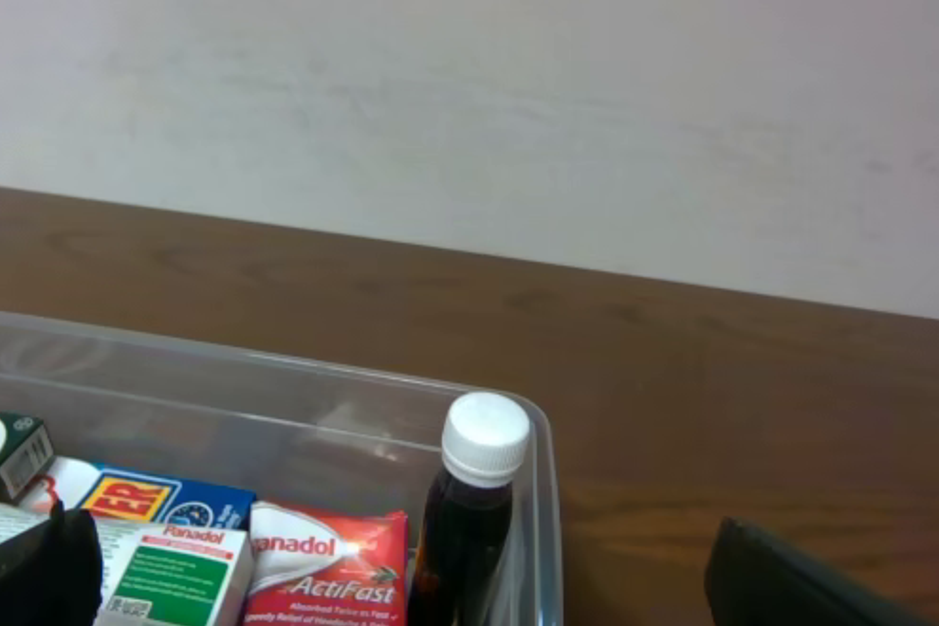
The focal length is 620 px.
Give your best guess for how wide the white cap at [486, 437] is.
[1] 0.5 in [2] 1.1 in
[2]
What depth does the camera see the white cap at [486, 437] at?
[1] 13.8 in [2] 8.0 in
[2]
